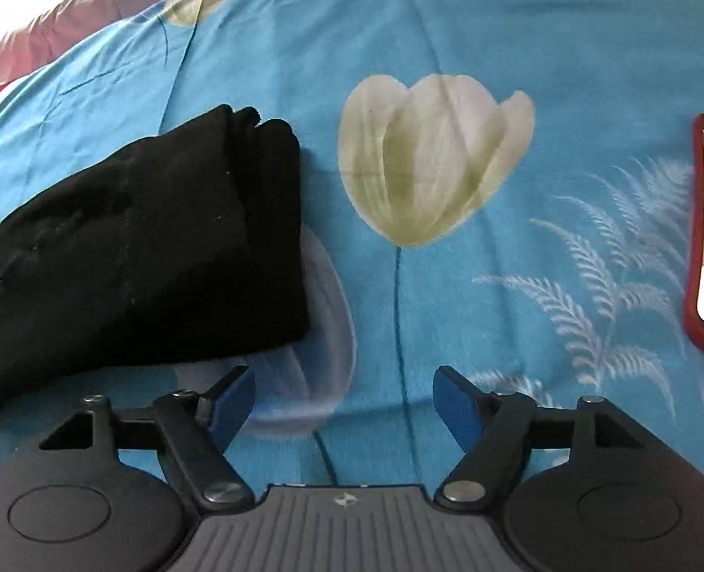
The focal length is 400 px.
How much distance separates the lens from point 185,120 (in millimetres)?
282

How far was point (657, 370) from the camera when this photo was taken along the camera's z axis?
0.14m

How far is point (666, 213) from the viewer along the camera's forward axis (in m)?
0.17

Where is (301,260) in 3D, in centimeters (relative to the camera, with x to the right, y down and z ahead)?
(-2.3, -1.2, 18.8)

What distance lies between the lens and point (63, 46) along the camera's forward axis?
2.284 feet

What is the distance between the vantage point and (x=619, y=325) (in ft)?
0.51

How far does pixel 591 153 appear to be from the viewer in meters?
0.20

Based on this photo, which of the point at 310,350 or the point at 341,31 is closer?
the point at 310,350

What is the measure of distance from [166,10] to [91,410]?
484 millimetres

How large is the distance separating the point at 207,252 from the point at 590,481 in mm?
159

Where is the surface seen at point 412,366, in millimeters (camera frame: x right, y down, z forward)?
(27, 35, 176)

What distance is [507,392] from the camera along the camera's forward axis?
0.16 meters

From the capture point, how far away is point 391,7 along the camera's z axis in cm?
28.0

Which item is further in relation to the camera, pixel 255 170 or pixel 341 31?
pixel 341 31

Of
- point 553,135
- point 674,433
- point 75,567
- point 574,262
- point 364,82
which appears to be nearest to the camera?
point 75,567

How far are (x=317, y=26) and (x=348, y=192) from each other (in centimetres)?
18.0

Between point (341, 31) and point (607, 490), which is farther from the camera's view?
point (341, 31)

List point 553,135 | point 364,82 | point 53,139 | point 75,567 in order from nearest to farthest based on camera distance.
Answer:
point 75,567, point 553,135, point 364,82, point 53,139

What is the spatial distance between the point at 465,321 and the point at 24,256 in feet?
0.90

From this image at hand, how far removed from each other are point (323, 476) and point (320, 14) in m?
0.34

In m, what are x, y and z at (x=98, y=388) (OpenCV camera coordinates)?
(-0.149, 0.062, 0.202)

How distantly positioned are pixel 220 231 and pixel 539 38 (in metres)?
0.26

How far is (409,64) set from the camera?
0.814 ft
